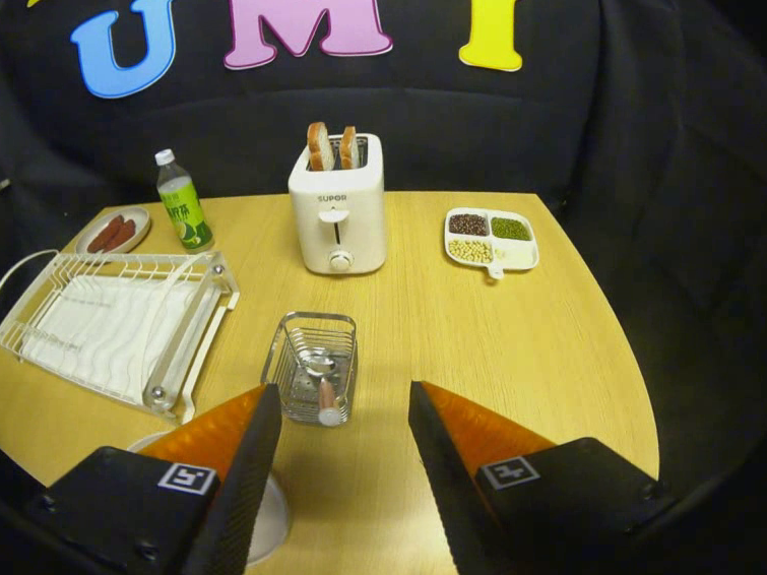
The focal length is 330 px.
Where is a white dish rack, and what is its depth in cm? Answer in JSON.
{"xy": [115, 316], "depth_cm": 42.5}
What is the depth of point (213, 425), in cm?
10.0
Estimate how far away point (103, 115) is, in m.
0.609
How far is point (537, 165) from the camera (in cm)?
74.2
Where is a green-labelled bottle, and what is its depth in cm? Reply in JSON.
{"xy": [178, 191], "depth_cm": 47.7}
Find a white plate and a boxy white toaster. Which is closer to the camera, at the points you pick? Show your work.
White plate: pixel (137, 214), depth ≈ 66.4 cm
Boxy white toaster: pixel (335, 196), depth ≈ 39.4 cm
Depths: 39.4 < 66.4
Closer to the camera: boxy white toaster
